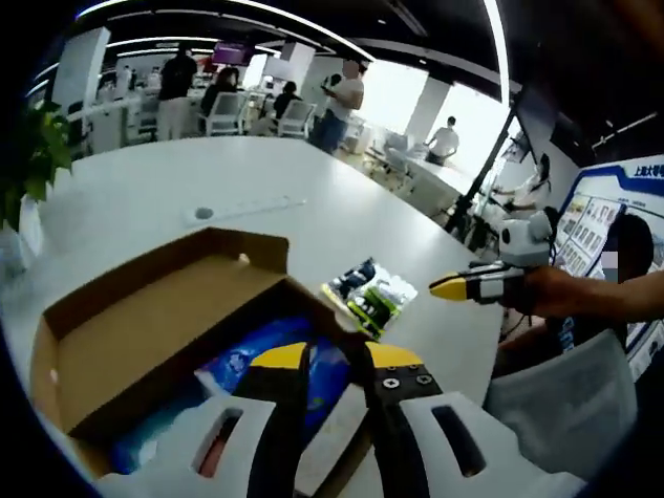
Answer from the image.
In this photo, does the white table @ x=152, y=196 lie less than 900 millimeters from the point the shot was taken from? yes
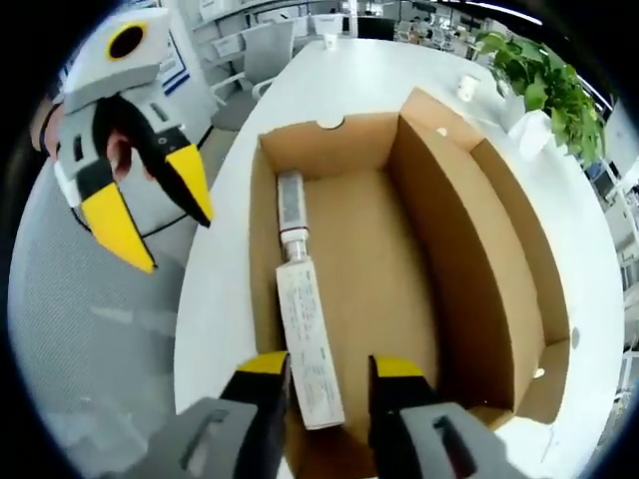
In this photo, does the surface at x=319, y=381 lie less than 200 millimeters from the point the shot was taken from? yes
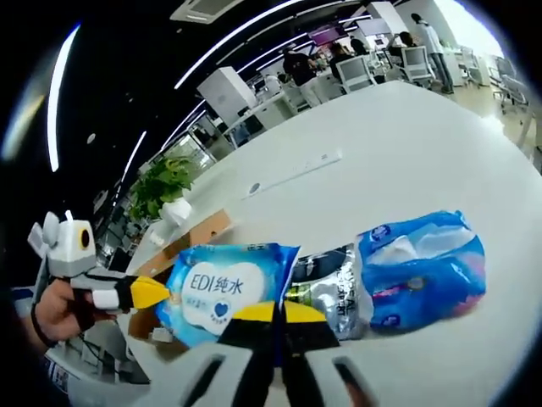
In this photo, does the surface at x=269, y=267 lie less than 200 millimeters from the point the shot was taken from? yes
